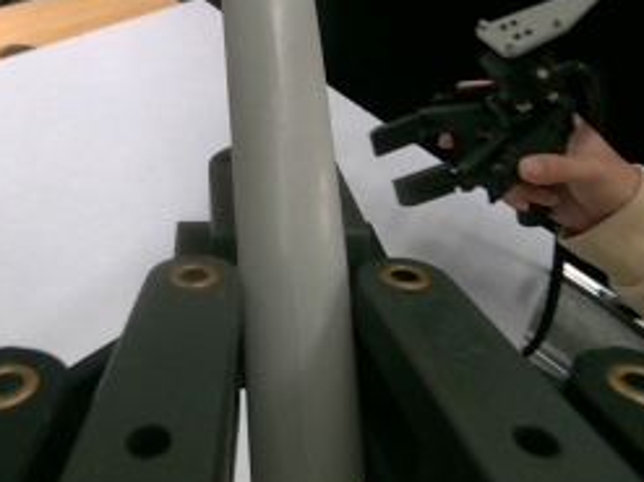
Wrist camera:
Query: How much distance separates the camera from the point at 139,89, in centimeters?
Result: 51.9 cm
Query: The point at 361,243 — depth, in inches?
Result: 3.8 in
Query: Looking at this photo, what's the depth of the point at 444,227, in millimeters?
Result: 563 mm
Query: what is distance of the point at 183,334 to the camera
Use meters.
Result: 0.068 m
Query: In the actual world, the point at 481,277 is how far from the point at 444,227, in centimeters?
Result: 5.9 cm
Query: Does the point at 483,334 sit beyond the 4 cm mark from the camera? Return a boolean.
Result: true
